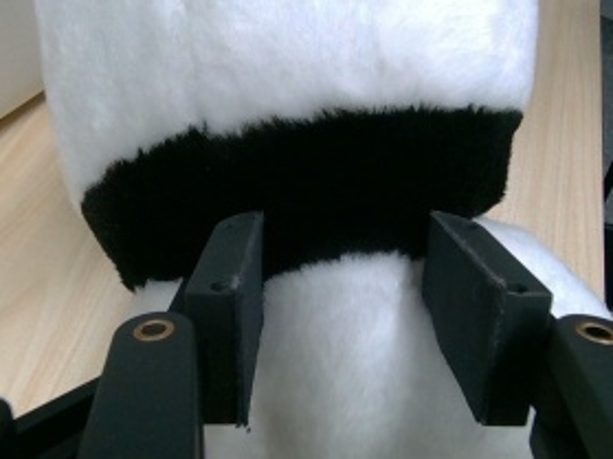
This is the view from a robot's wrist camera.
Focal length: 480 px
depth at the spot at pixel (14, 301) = 7.8 inches
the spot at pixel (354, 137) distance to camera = 4.6 inches
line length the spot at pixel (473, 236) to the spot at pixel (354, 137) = 1.6 inches
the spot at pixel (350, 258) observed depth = 4.4 inches
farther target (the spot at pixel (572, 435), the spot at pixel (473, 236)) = the spot at pixel (473, 236)
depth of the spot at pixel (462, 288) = 3.3 inches
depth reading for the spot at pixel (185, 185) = 4.9 inches
